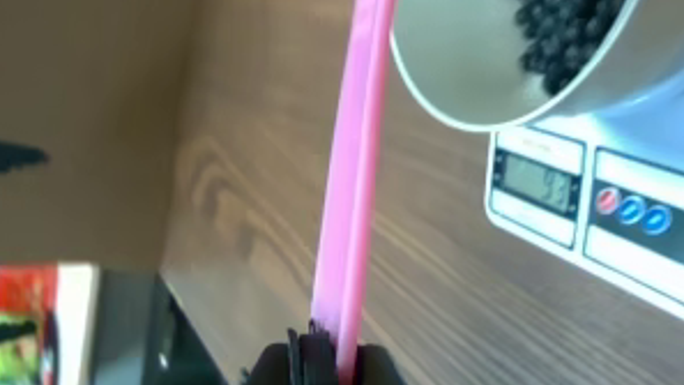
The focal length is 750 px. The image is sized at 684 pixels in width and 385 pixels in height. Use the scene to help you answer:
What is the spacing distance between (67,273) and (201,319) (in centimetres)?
161.9

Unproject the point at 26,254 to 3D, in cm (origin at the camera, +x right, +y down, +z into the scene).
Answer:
(-42.4, 8.2, 101.0)

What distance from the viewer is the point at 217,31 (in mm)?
931

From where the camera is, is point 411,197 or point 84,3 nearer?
point 411,197

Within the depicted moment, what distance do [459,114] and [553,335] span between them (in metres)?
0.15

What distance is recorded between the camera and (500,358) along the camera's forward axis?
44.8 cm

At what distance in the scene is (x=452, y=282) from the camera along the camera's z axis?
48.9cm

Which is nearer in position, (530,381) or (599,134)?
(599,134)

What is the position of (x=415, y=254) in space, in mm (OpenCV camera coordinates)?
(51, 42, 527)

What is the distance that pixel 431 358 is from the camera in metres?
0.51

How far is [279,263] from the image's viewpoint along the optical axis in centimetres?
73.4

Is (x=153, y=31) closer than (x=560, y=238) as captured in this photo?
No

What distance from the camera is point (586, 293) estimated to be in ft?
1.28

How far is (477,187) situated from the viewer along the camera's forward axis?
0.47m

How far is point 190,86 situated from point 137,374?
171.9 cm

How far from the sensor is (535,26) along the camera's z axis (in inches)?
14.04

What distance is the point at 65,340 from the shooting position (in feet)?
7.72

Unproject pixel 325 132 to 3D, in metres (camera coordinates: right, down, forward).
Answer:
(-0.014, -0.053, 0.651)

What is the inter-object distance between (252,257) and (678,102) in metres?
0.55

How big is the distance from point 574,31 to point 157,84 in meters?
0.79

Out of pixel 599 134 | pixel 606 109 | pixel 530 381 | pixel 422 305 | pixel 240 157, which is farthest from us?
pixel 240 157

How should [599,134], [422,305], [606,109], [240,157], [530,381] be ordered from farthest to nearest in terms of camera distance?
[240,157] > [422,305] > [530,381] > [599,134] > [606,109]

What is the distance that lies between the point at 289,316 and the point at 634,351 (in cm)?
39.3
